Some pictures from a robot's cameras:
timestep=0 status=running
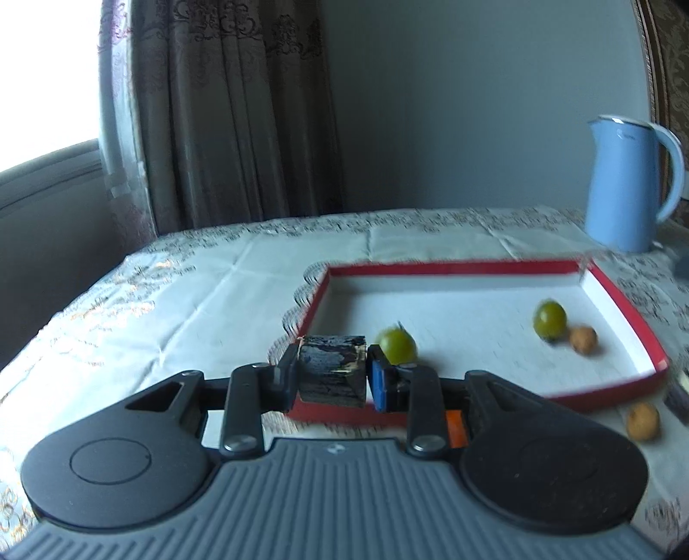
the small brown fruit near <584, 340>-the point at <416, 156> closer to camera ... The small brown fruit near <584, 340>.
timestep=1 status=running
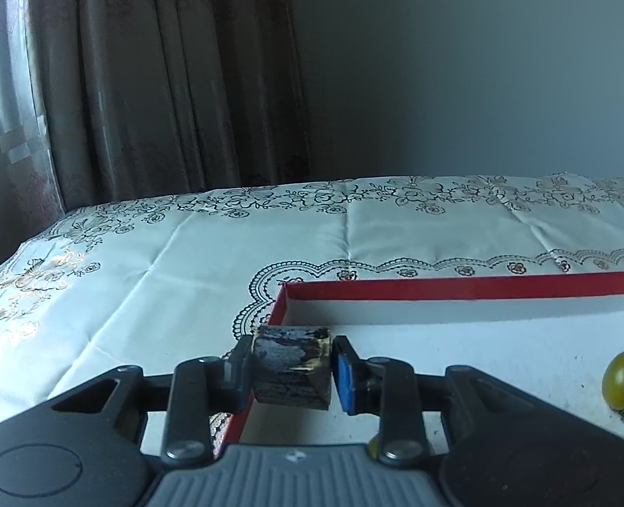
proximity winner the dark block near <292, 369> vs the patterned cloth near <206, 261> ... The dark block.
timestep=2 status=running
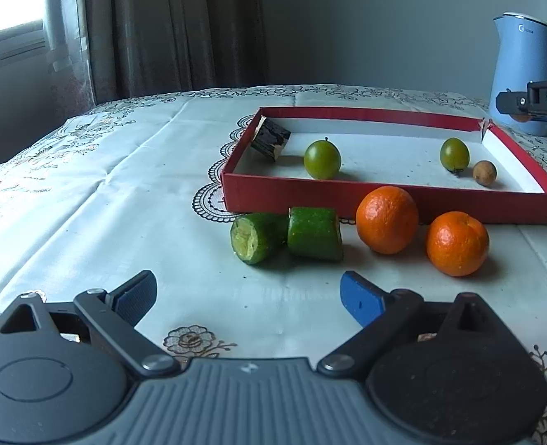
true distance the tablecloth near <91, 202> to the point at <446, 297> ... 12.0 inches.
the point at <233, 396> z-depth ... 2.1 inches.
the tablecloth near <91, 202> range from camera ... 10.3 inches.
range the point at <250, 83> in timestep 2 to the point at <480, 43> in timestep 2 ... 39.9 inches.
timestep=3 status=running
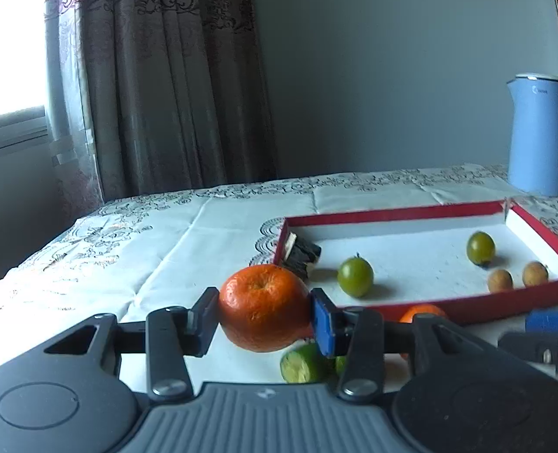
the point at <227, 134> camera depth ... 48.6 inches.
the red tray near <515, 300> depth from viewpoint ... 8.4 inches.
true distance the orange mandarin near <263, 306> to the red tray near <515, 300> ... 8.8 inches.
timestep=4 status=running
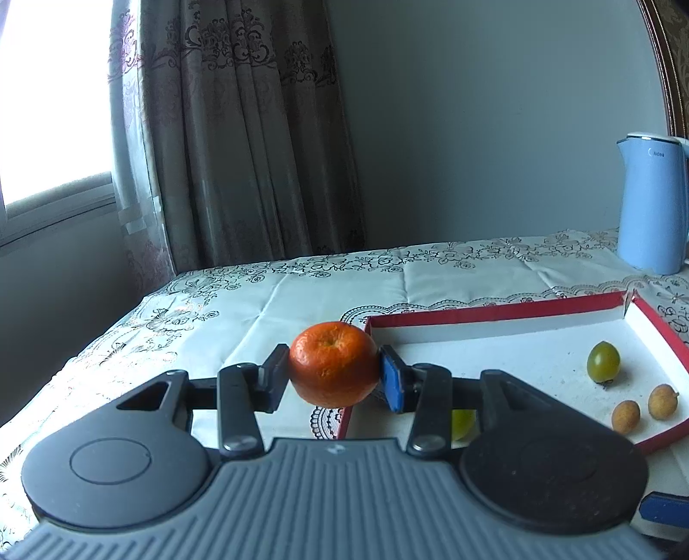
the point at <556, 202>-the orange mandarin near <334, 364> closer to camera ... The orange mandarin near <334, 364>.
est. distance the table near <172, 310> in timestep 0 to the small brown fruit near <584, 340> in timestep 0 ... 17.5 inches.
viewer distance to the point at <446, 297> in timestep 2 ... 6.4 inches.
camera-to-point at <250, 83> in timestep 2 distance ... 49.9 inches.
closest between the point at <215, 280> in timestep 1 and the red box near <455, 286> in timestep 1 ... The red box near <455, 286> in timestep 1.
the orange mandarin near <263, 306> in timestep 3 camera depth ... 5.0 inches.
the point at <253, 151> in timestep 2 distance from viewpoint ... 12.3 inches.
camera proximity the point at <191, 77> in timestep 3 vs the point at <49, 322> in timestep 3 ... The point at <49, 322> in timestep 3.
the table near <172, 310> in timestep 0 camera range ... 14.3 inches.
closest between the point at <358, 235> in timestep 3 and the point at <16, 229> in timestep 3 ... The point at <358, 235> in timestep 3.
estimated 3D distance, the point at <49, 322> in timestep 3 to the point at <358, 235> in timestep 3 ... 15.0 inches.
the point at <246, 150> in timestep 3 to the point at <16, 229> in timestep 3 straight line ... 35.4 inches.
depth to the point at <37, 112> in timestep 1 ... 19.3 inches.
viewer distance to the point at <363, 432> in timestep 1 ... 7.1 inches.
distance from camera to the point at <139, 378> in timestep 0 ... 10.0 inches.
